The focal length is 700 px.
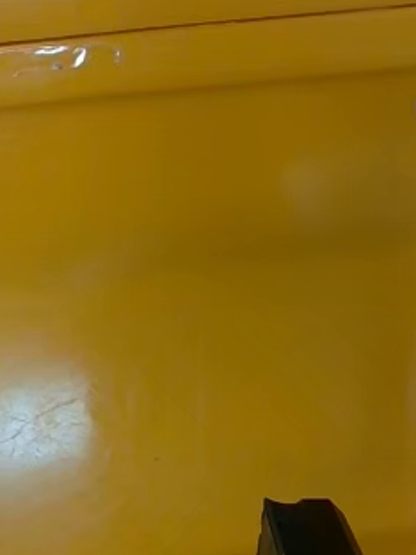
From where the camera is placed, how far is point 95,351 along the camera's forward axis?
0.276 metres

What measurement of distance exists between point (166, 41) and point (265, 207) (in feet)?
0.348

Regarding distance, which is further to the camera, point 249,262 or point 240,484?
point 240,484

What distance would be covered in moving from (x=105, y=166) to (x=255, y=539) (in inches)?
7.35

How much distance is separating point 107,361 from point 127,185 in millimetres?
74

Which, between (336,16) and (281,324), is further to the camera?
(281,324)

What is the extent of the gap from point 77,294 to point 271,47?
130mm

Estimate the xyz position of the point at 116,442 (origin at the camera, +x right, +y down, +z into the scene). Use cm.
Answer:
(-3.9, 6.8, 29.8)

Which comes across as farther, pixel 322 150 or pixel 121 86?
pixel 322 150

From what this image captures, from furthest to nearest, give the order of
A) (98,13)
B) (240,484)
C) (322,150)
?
(240,484) → (322,150) → (98,13)

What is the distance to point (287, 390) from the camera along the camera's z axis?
0.988ft

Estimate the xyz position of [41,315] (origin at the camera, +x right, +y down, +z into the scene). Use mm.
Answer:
(-63, 15, 265)

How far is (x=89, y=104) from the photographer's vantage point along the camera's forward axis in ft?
0.758

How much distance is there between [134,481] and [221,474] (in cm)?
3.8

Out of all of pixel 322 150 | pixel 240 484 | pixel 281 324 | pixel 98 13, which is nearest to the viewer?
pixel 98 13

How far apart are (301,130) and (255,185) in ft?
0.083

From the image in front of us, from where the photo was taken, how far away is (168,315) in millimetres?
275

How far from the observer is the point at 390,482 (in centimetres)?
33.4

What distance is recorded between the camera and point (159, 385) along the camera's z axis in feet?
0.947

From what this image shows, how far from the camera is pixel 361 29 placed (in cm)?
17.3

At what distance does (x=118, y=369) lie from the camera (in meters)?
0.282

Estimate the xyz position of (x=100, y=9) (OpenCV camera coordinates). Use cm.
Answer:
(-2.5, -6.3, 15.8)

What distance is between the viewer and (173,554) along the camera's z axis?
1.088ft
